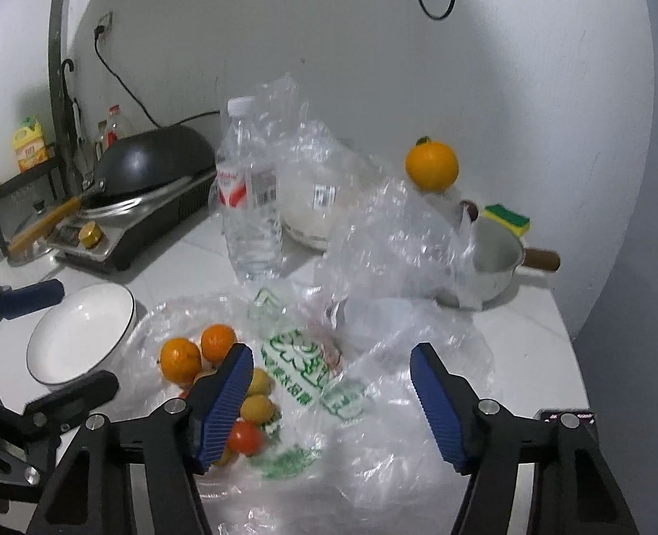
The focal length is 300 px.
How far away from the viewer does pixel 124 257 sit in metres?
0.40

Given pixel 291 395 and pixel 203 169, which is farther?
pixel 203 169

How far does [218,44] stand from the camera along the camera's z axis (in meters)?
0.53

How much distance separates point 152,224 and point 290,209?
246mm

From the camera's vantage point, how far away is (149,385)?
9.13 inches

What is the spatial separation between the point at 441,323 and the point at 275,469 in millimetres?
176

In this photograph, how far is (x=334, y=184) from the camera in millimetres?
408

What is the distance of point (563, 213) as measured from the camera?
501 millimetres

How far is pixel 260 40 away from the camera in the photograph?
20.05 inches

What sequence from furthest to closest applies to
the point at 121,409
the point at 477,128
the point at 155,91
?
the point at 155,91, the point at 477,128, the point at 121,409

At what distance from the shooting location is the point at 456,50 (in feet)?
1.36

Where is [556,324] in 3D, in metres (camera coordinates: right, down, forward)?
(0.289, 0.072, 0.292)

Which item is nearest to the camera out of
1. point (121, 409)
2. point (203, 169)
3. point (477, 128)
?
point (121, 409)

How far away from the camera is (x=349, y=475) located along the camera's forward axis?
17.5cm

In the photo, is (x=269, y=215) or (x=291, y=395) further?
(x=269, y=215)

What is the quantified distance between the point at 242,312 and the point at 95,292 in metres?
0.24

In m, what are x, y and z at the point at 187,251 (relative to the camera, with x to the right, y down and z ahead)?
(-0.236, -0.027, 0.459)

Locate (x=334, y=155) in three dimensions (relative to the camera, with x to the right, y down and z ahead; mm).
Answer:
(7, -151, 385)

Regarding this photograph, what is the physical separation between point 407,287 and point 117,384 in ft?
0.74

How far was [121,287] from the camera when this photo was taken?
0.32m

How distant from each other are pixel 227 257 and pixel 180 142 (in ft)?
0.95

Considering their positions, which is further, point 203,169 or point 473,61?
point 203,169

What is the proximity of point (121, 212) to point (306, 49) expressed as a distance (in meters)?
0.48
